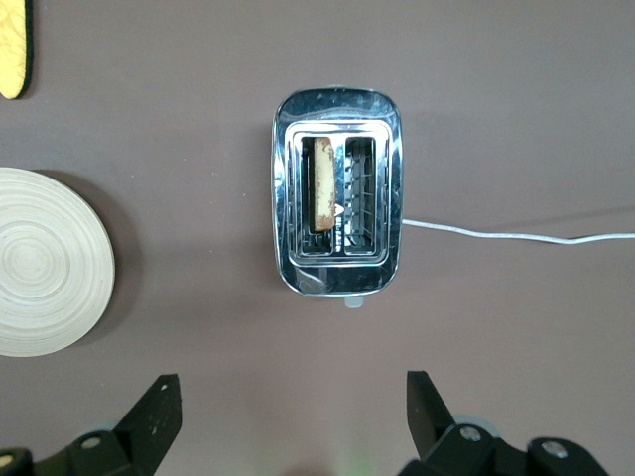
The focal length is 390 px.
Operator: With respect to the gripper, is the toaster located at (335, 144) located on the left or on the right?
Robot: right
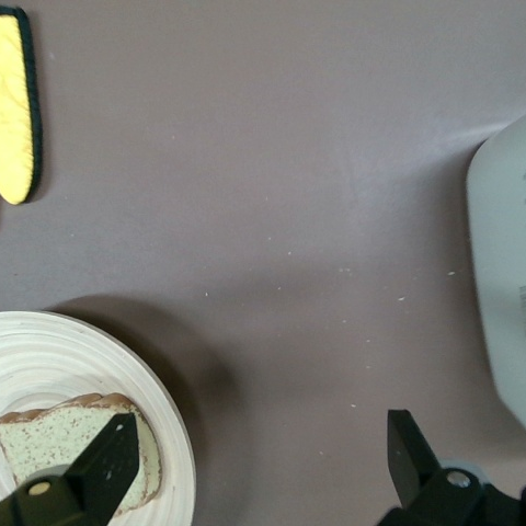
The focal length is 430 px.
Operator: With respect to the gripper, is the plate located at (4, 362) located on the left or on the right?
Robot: left
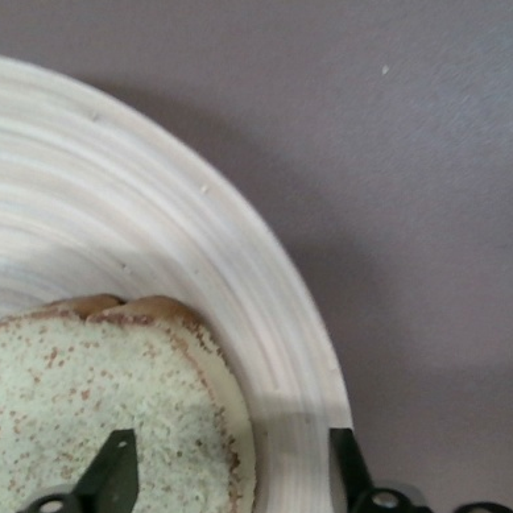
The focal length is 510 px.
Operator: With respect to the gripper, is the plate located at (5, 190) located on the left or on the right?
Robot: left
